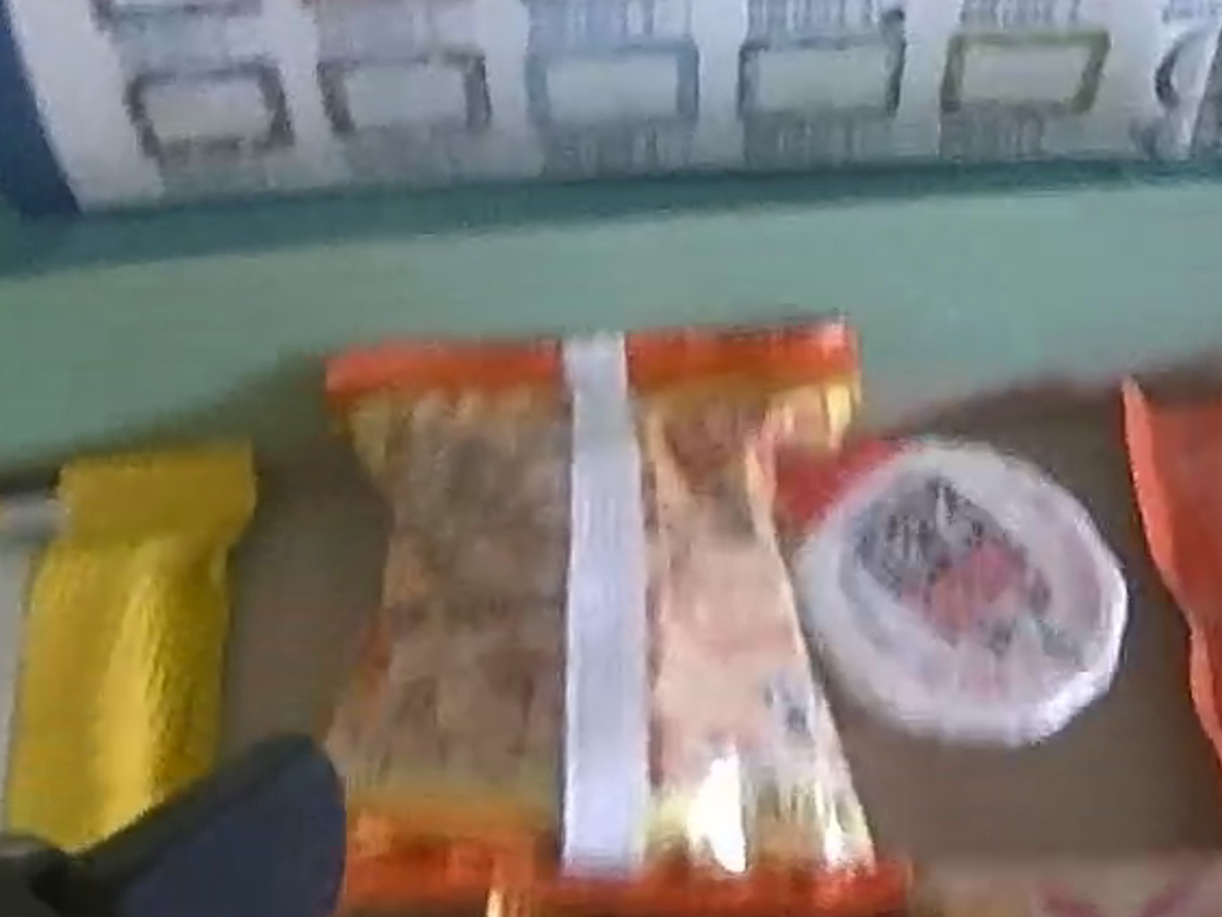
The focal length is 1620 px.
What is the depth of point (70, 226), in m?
0.308
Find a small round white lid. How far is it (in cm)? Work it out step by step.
Location: (958, 582)
Edges: (835, 499), (1096, 696)
Size in pixels = sqrt((1096 - 835)**2 + (696 - 499)**2) = 327 px
Real size ~ 4.7 cm
Distance = focal length * real size / size in pixels = 1620 * 4.7 / 327 = 23.3 cm
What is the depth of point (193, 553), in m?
0.241
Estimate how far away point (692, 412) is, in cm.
23.9
